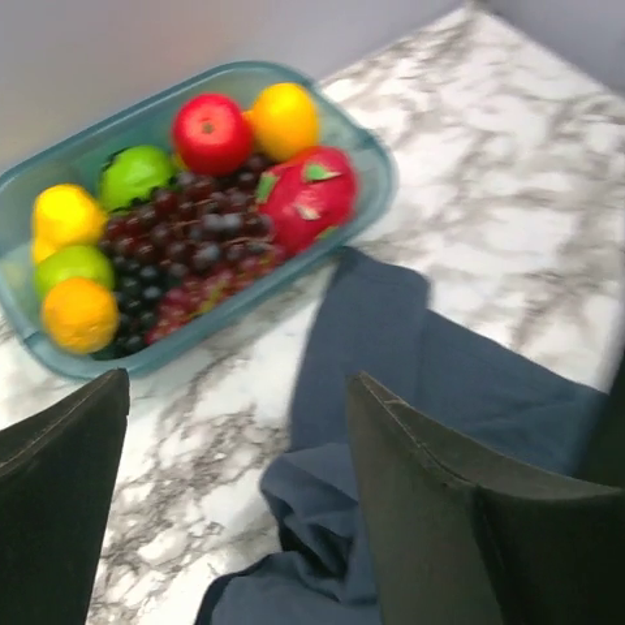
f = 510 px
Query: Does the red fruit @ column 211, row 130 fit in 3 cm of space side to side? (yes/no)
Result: No.
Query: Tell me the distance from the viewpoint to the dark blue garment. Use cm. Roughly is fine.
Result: Around 48 cm.
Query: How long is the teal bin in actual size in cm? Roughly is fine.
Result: Around 37 cm.
